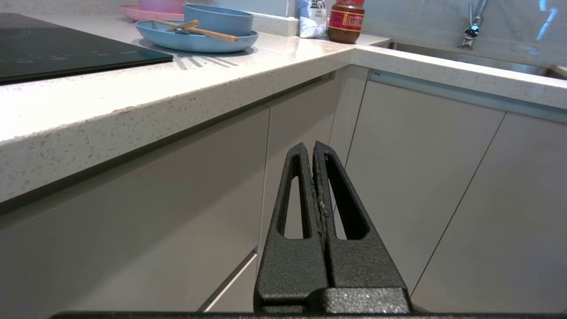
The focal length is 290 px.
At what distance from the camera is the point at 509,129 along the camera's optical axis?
24.63 inches

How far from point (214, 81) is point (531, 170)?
723 millimetres

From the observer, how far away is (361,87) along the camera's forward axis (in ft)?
2.445

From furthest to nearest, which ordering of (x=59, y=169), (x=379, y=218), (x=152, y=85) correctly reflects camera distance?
(x=379, y=218) > (x=152, y=85) > (x=59, y=169)

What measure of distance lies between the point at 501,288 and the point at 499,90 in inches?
22.21

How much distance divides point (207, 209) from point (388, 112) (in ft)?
1.767

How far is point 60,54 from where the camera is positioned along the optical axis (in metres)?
0.340

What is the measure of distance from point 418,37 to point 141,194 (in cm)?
119.2

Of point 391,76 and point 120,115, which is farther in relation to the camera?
point 391,76

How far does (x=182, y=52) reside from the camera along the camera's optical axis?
1.413 ft

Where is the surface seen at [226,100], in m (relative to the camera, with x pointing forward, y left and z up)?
(0.351, 0.068, 0.077)

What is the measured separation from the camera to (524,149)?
2.063ft

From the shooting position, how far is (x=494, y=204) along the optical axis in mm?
708

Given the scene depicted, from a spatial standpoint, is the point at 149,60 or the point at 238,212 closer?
the point at 149,60

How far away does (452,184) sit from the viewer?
2.419 ft

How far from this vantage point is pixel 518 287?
762 millimetres

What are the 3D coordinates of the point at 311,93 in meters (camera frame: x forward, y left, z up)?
(0.616, -0.064, 0.151)

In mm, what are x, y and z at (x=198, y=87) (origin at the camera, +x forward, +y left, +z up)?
(315, 92, 84)

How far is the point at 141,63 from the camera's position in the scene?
360mm

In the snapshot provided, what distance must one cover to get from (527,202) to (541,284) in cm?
24.6

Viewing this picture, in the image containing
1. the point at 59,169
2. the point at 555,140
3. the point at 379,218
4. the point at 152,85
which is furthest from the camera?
the point at 379,218

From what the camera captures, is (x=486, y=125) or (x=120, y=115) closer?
(x=120, y=115)

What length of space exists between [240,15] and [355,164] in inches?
21.12
